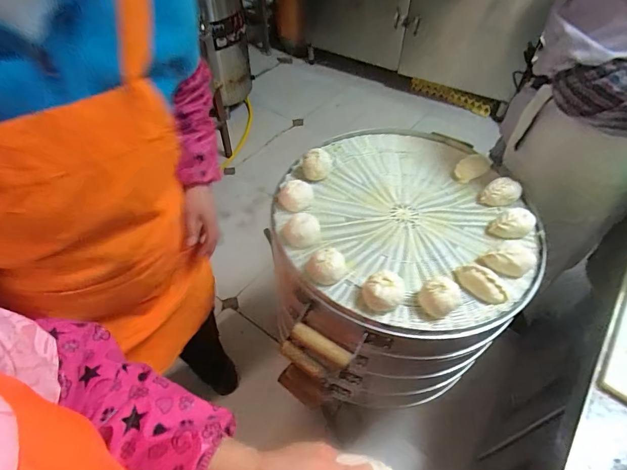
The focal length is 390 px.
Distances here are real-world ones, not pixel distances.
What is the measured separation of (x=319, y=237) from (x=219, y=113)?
132.9cm

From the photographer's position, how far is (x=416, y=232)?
0.796 m

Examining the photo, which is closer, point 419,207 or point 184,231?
point 184,231

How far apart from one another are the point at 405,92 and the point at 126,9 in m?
2.198

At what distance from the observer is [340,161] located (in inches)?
35.67

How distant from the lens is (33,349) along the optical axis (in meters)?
0.301

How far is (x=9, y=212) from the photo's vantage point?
0.416 metres

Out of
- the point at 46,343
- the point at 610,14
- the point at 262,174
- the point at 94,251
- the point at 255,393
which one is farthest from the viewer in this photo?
the point at 262,174

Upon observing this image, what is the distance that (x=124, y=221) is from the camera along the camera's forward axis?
1.698 feet

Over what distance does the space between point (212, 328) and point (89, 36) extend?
1057 millimetres

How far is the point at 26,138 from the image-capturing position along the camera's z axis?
1.261 feet

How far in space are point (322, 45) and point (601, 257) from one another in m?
1.946

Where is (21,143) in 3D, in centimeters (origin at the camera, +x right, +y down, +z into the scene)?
(-28.9, -9.0, 38.5)

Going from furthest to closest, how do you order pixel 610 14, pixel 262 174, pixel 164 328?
pixel 262 174, pixel 164 328, pixel 610 14

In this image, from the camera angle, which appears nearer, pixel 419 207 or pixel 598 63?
pixel 598 63

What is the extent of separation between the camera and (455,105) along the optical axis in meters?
2.411

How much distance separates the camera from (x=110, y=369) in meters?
0.360

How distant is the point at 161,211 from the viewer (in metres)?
0.557

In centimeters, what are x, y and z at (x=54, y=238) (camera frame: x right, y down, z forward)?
(-31.0, 0.4, 46.6)

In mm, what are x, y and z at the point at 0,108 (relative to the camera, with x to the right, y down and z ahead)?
(-290, -117, 359)

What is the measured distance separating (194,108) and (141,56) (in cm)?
16.6

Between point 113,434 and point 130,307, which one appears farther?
point 130,307

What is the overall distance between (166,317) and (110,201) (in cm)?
37.0
